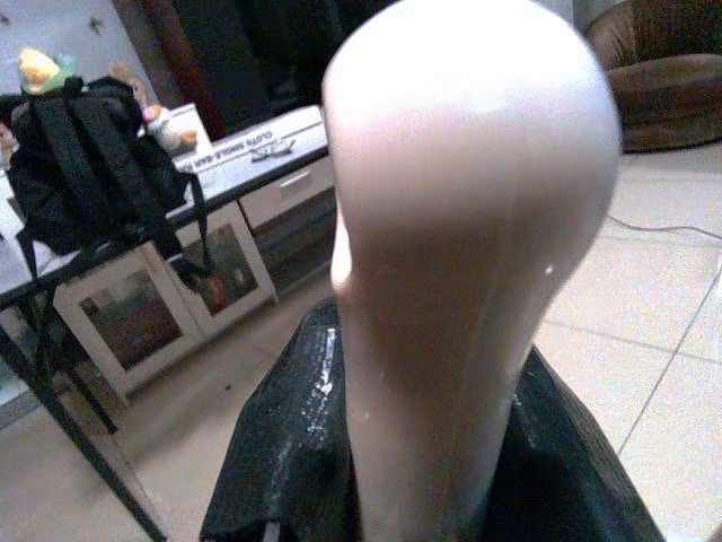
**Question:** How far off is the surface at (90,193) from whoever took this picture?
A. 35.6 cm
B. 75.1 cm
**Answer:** B

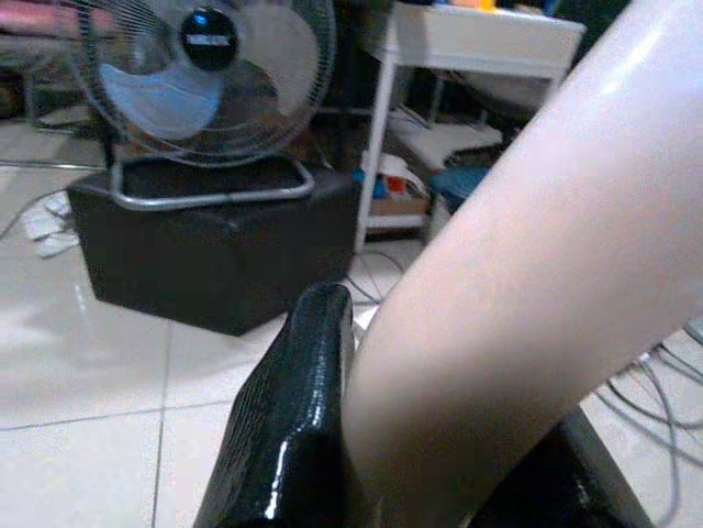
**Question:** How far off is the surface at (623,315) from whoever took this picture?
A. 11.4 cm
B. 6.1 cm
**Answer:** B

